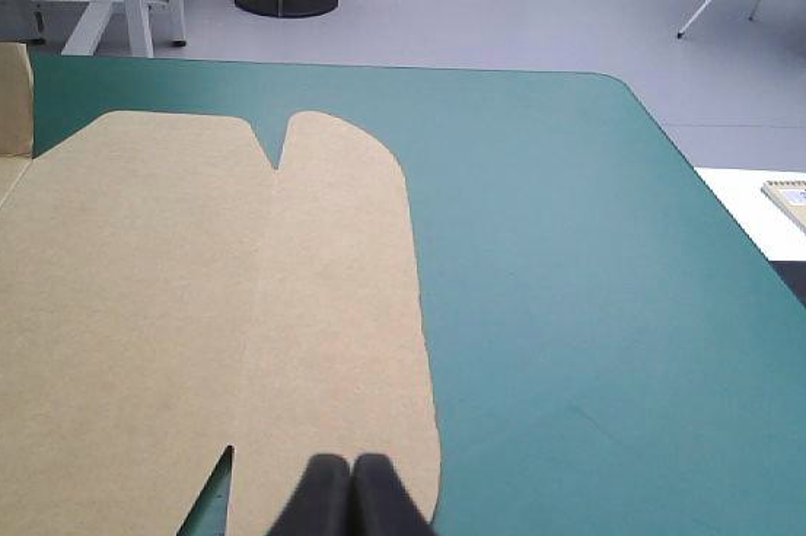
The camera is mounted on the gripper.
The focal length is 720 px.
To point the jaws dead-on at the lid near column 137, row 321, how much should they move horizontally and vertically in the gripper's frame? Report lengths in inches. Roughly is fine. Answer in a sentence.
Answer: To line the gripper up with the lid near column 137, row 321 in its own frame, it should move 5 inches left and 3 inches down.
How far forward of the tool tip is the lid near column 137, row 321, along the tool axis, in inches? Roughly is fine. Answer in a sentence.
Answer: Depth-wise, along the approach, the lid near column 137, row 321 lies in front of the fingers by 11 inches.
